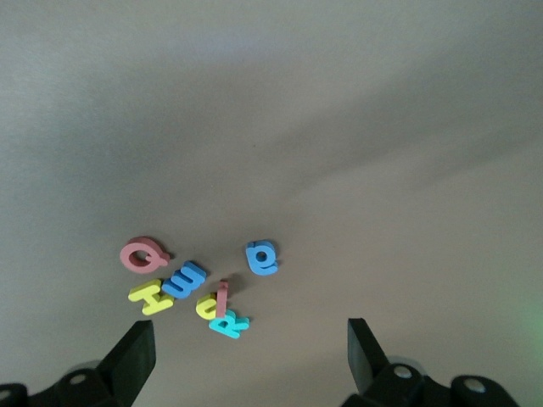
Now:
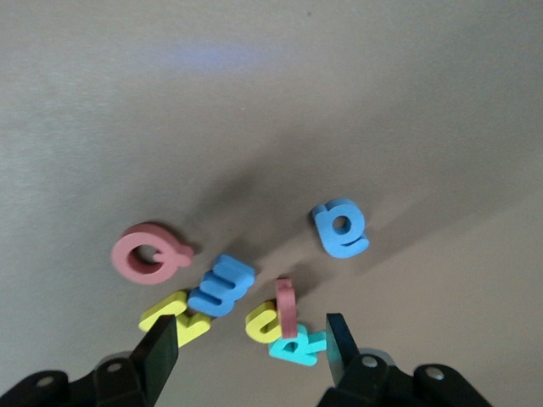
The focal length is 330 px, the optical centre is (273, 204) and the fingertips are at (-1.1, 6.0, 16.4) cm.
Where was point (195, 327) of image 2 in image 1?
[163, 303]
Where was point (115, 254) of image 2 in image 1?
[122, 254]
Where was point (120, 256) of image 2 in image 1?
[125, 255]
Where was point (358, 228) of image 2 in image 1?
[271, 260]
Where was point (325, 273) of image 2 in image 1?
[250, 281]
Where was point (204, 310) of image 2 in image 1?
[171, 293]
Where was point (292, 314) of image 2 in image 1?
[223, 303]
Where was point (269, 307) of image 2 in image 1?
[212, 297]
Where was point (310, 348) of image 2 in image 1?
[235, 326]
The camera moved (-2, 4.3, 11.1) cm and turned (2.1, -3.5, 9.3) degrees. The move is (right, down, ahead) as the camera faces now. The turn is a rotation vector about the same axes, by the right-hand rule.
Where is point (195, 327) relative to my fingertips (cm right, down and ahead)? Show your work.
In image 1: (163, 303)
Lens distortion: small
Without the rotation = (163, 303) rotated by (-2.1, 3.5, -9.3) degrees = (202, 329)
Parallax in x = 202 - 195 = 7 px, too small to triangulate
Estimated depth ≈ 19.0 cm
Right of the camera = (x - centre x) * depth / focal length = (195 - 273) * 19.0 / 330 = -4.5 cm
Down from the camera = (y - centre y) * depth / focal length = (327 - 204) * 19.0 / 330 = 7.1 cm
From the fingertips = (right, down, depth) - fingertips = (-4.5, 7.1, 19.0) - (-1.1, 6.0, 16.4) = (-3.4, 1.1, 2.6) cm
Between the fingers? no
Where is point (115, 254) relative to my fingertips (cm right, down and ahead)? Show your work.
In image 1: (122, 254)
Lens distortion: small
Without the rotation = (122, 254) rotated by (-2.1, 3.5, -9.3) degrees = (155, 287)
Parallax in x = 155 - 115 = 40 px
Pixels from centre = 155 - 273 = -118 px
Depth = (focal length * move right - pixels from centre * move ahead) / parallax = (330 * (-2) - (-118) * 11.1) / 40 = (-660 - (-1309.8)) / 40 = 649.8 / 40 = 16.2 cm
Right of the camera = (x - centre x) * depth / focal length = (115 - 273) * 16.2 / 330 = -7.8 cm
Down from the camera = (y - centre y) * depth / focal length = (254 - 204) * 16.2 / 330 = 2.5 cm
From the fingertips = (right, down, depth) - fingertips = (-7.8, 2.5, 16.2) - (-1.1, 6.0, 16.4) = (-6.7, -3.5, -0.2) cm
Between the fingers? no
